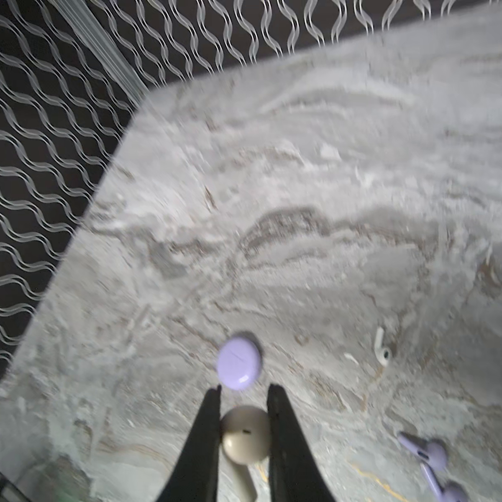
What is the position of the white earbud expressed in the camera frame? Axes: x right, y down, z forward. Answer in mm.
(127, 94, 262)
